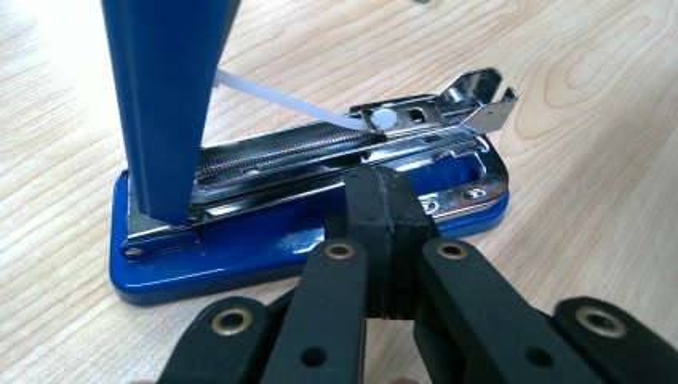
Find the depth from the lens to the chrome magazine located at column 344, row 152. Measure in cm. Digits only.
9.8

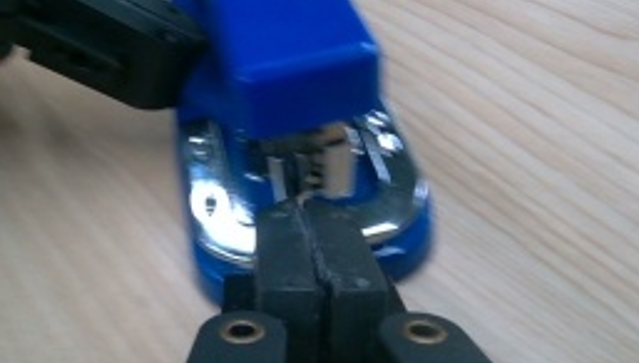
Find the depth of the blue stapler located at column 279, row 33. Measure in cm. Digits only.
9.8

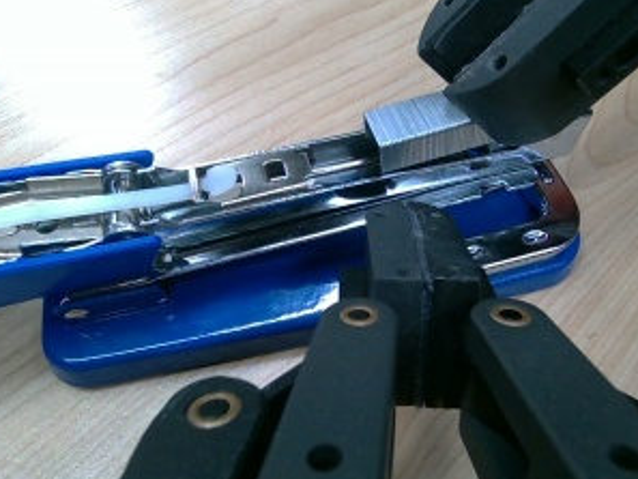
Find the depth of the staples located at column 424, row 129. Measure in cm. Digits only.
9.6

